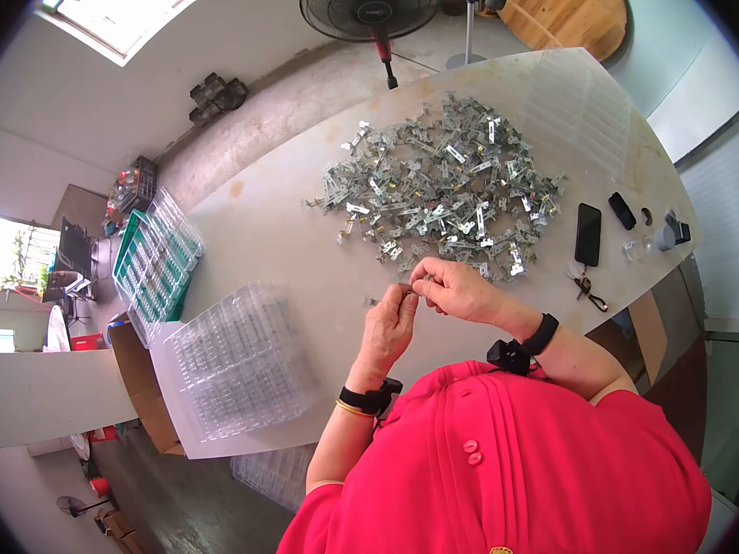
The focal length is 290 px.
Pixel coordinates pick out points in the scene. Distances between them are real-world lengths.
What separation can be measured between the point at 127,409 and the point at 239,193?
175.0cm

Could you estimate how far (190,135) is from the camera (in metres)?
2.07

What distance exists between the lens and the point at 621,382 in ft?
0.81

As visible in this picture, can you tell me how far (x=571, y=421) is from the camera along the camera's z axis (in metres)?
0.17

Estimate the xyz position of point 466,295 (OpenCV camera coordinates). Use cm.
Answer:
(12.1, 2.2, 34.2)

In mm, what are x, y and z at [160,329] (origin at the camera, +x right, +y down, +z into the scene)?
(-660, 158, 710)

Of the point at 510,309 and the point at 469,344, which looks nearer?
the point at 510,309

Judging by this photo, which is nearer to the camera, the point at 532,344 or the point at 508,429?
the point at 508,429

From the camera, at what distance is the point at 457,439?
212mm

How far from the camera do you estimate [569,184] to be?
2.017 feet

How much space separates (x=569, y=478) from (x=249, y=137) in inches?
91.74

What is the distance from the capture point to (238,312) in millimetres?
663

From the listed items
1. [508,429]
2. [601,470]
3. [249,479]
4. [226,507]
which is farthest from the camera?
[226,507]

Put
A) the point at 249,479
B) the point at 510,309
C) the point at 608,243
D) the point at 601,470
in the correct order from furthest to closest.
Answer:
1. the point at 249,479
2. the point at 608,243
3. the point at 510,309
4. the point at 601,470

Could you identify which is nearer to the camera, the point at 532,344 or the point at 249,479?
the point at 532,344

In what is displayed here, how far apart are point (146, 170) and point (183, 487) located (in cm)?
301.3

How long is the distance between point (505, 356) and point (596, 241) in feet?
1.73

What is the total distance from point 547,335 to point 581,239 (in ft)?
1.57

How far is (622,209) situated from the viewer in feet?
1.82

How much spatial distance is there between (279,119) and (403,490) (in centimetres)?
222.6

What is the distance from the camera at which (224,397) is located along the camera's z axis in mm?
658

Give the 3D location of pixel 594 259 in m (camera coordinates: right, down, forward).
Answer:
(0.594, -0.054, 0.579)

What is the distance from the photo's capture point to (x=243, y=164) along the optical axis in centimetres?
180.2
